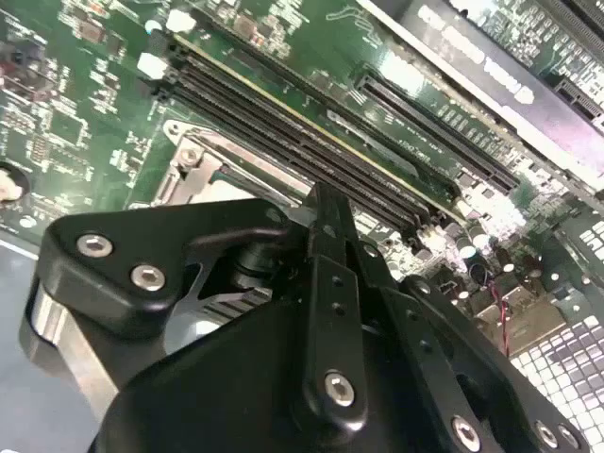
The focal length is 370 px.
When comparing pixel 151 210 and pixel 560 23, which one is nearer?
pixel 151 210

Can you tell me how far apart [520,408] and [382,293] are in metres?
0.039

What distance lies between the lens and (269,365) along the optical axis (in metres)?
0.070

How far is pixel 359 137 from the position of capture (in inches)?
7.03

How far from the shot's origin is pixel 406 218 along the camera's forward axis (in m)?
0.202

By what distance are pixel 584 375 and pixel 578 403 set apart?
0.52 inches

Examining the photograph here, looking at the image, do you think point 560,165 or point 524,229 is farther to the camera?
point 524,229

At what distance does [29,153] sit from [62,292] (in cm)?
17.3

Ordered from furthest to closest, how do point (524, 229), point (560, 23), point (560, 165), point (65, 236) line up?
point (524, 229)
point (560, 23)
point (560, 165)
point (65, 236)

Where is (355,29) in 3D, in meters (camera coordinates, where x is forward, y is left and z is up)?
(0.153, -0.023, 0.080)

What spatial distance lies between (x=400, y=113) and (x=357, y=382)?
133 mm

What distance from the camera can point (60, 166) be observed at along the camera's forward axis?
0.201 meters

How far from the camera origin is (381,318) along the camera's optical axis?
94 mm

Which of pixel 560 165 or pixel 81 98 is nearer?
pixel 560 165

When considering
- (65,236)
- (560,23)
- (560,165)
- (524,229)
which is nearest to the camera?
(65,236)

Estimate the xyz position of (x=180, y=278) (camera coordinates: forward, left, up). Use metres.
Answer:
(0.075, 0.024, -0.011)

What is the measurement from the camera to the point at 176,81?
163 mm

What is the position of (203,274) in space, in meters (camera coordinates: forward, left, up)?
(0.096, 0.025, -0.013)

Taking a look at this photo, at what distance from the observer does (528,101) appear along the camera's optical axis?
0.318 feet

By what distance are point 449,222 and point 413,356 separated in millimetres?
124

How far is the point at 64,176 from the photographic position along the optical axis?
0.672 ft

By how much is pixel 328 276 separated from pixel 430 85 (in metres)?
0.115

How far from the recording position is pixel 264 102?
171 millimetres
